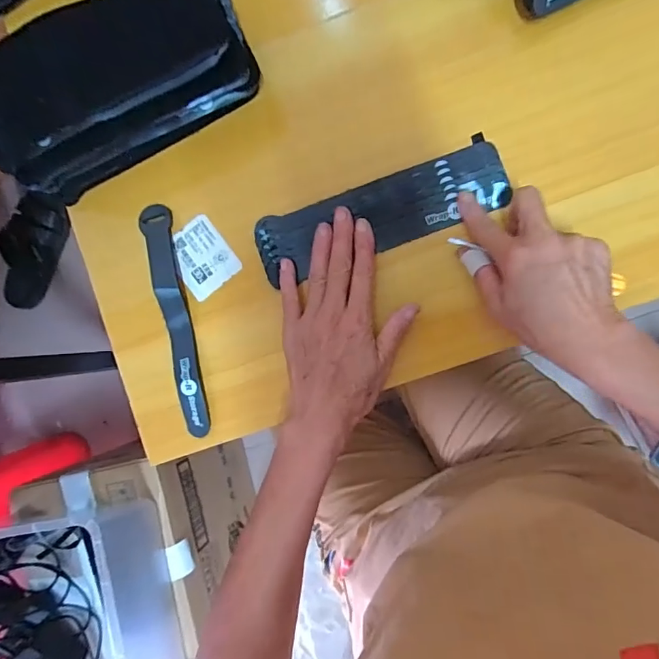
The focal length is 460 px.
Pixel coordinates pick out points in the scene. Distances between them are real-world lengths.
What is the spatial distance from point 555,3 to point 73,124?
1.207ft

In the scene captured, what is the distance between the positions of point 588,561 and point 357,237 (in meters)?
0.27

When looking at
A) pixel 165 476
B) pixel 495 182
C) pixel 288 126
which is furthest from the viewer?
pixel 165 476

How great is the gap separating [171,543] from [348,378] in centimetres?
46.3

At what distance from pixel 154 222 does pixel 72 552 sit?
0.51 metres

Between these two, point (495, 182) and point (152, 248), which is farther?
point (152, 248)

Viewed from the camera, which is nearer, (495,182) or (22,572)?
(495,182)

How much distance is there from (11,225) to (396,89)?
923 millimetres

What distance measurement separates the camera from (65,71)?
1.167 ft

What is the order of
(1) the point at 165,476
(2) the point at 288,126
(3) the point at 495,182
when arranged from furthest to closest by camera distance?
(1) the point at 165,476 → (2) the point at 288,126 → (3) the point at 495,182

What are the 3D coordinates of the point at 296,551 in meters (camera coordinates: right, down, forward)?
(-0.022, 0.158, 0.328)

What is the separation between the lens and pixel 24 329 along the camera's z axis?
106.3 cm

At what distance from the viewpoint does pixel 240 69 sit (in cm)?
36.8

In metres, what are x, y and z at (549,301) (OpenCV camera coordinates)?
(0.146, -0.018, 0.295)

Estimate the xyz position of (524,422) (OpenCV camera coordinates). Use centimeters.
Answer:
(19.7, 9.3, 44.9)

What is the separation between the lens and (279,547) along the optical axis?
1.049 ft

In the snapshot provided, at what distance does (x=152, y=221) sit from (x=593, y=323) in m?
0.35

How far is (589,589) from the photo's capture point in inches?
9.18

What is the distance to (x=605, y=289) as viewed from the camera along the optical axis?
11.60 inches

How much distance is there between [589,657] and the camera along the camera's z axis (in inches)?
7.54

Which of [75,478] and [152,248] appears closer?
[152,248]

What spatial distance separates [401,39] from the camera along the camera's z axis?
373 millimetres

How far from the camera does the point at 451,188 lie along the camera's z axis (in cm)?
35.6
